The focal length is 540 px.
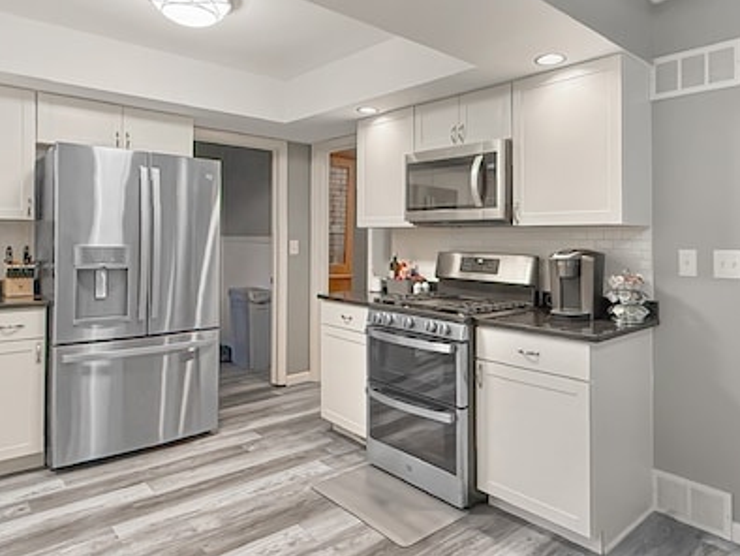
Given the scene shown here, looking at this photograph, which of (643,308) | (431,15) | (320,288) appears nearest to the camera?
(431,15)

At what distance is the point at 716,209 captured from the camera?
7.89ft

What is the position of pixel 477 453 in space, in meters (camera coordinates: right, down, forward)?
(0.53, 0.84, 2.70)

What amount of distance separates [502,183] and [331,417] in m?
1.92

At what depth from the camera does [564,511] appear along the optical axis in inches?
93.6

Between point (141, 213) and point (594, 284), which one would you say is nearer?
point (594, 284)

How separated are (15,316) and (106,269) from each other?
1.68 ft

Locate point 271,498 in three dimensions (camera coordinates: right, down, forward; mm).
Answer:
(-497, 1101, 2823)

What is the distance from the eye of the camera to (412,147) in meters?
3.44

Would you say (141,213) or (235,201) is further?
(235,201)

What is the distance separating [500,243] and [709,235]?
1.19 meters

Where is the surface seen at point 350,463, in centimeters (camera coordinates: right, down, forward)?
(-11, 108, 328)

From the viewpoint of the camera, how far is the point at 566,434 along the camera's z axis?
7.69ft

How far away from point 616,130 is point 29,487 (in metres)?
3.48

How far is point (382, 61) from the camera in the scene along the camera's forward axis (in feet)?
10.4

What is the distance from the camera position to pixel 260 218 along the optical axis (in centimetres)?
574

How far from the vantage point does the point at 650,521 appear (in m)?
2.62

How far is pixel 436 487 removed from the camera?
2814 mm

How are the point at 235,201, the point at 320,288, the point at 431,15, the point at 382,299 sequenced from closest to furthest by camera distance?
the point at 431,15
the point at 382,299
the point at 320,288
the point at 235,201

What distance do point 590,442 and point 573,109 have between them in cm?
154

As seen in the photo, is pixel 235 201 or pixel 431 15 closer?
pixel 431 15

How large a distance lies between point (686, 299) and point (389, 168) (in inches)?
75.9

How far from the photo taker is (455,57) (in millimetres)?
2570
